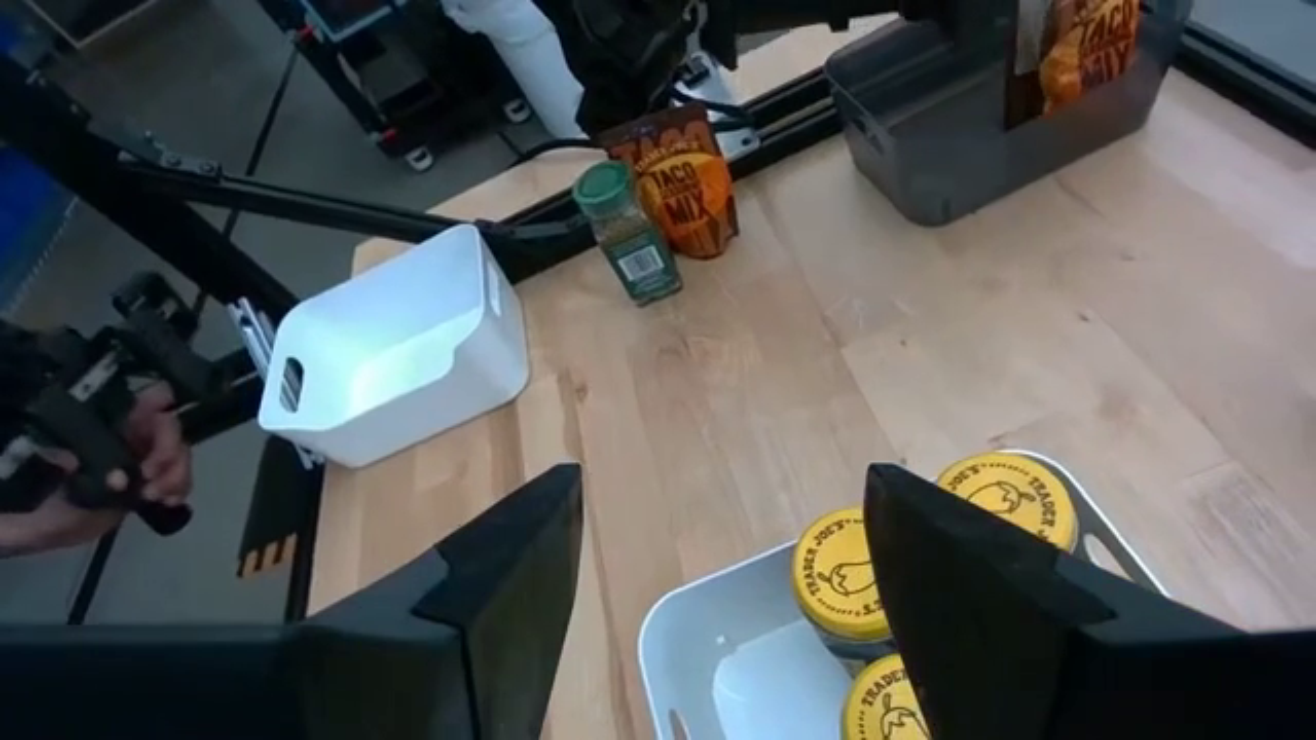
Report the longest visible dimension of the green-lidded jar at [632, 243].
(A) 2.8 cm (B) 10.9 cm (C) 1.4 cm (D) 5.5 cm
B
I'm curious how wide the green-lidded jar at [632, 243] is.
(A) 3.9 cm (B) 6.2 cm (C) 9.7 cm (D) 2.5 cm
A
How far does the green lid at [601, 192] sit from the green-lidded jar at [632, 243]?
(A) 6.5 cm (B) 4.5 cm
B
